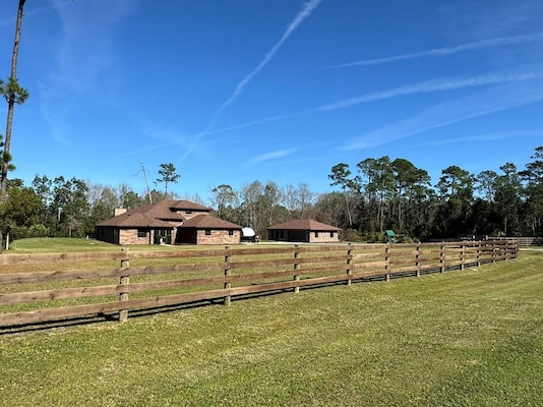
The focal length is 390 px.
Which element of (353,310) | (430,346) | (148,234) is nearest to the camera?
(430,346)

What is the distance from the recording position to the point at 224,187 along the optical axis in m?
69.3

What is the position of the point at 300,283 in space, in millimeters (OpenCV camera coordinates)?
(668, 1846, 8929)

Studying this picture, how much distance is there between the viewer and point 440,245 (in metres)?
14.4

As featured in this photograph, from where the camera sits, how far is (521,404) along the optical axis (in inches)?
148

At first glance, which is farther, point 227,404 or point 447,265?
point 447,265

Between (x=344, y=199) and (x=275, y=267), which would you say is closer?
(x=275, y=267)

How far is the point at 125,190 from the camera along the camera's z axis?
2857 inches

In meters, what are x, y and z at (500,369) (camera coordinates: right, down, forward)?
(2.74, 1.99, 4.64)

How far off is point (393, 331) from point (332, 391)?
277 centimetres

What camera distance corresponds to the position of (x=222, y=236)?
4179 centimetres

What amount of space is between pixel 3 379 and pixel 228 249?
166 inches

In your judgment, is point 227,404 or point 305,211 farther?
point 305,211

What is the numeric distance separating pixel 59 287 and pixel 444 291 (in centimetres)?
980

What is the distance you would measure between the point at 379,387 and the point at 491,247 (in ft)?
53.9

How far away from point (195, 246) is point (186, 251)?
2941cm

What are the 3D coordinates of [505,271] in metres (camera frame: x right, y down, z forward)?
(9.30, 2.70, 15.58)

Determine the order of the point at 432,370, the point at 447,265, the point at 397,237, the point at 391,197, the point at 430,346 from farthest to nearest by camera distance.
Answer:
the point at 391,197, the point at 397,237, the point at 447,265, the point at 430,346, the point at 432,370

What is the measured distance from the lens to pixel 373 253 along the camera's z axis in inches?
429

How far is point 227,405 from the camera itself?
3.52 meters

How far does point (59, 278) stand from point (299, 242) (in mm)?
46167

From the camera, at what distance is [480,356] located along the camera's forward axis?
5.11 meters

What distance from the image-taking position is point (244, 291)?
769 centimetres
